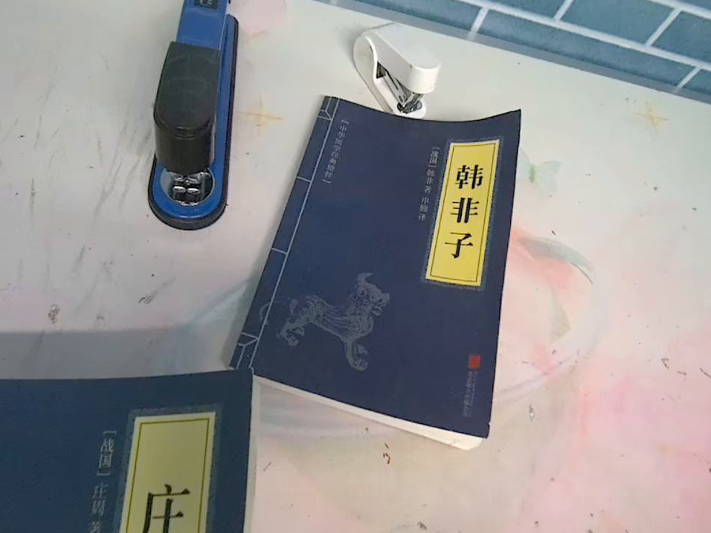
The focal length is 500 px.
**Question:** For someone facing the camera, would it be right to tell them the blue stapler @ x=200, y=62 is on their right compared to the book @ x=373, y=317? Format: JSON
**Answer:** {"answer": "yes"}

**Question:** What sign is the blue stapler @ x=200, y=62's horizontal offset from centre if leftward counts as positive, negative or positive? Format: JSON
**Answer:** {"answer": "positive"}

**Question:** Cropping in from just one edge, from which edge, top or bottom, would the blue stapler @ x=200, y=62 survive longer than the book? Format: JSON
**Answer:** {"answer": "bottom"}

**Question:** Is the arm less likely to bump nearby things while moving the small white stapler @ x=398, y=69 than while moving the book? Format: JSON
**Answer:** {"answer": "yes"}

